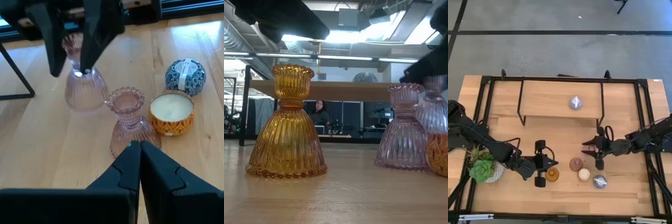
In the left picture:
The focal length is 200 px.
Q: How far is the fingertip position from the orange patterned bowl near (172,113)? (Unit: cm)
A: 16.7cm
